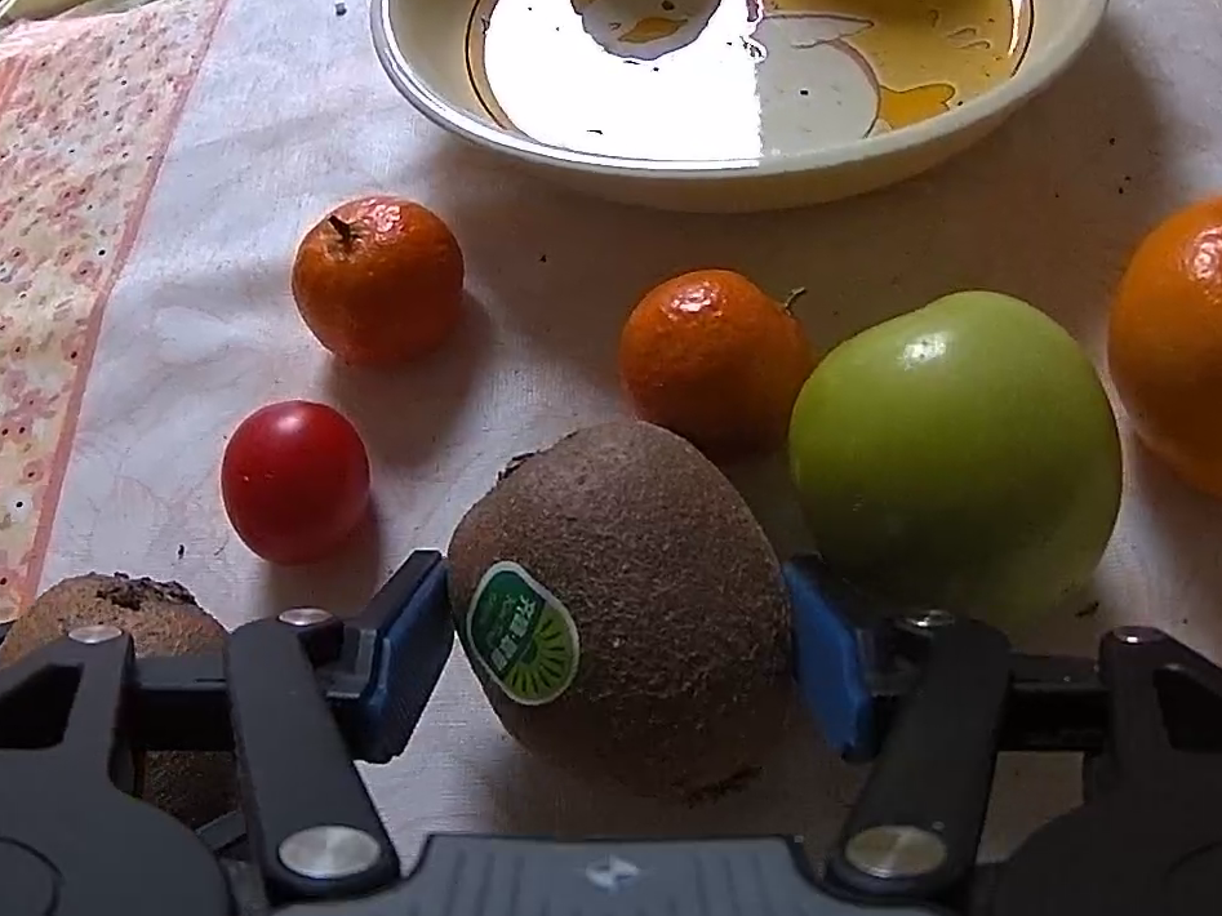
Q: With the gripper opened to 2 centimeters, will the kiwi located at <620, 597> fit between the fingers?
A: No
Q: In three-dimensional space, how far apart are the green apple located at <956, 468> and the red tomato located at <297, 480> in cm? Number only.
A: 12.3
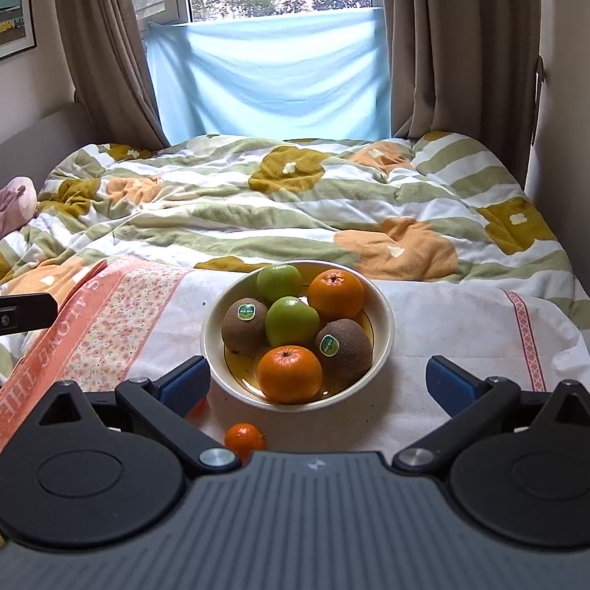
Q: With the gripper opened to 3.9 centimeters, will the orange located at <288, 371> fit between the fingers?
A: No
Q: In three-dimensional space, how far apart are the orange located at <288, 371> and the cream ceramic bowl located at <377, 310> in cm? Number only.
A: 13.1
